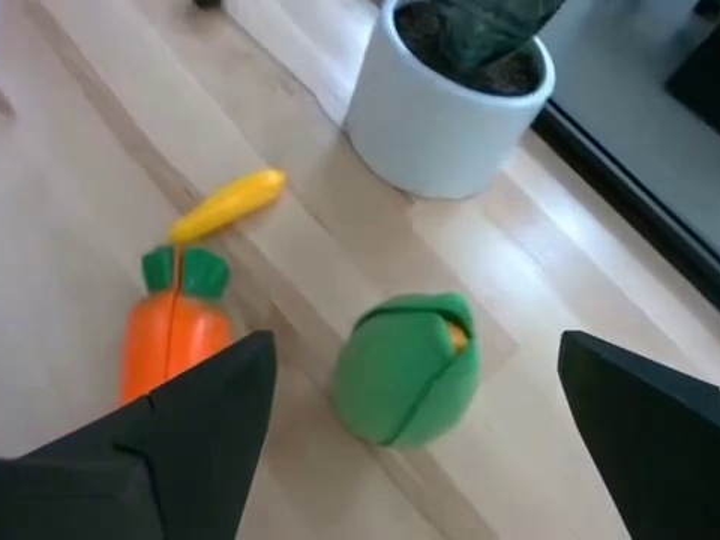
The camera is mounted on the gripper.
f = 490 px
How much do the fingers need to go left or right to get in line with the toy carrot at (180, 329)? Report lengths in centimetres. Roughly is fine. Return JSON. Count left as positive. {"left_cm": 8}
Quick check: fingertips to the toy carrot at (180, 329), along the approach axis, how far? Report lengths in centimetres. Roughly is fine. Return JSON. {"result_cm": 5}
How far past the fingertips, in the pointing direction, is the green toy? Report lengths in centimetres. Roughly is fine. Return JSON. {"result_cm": 3}
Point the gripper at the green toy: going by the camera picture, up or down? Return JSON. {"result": "down"}
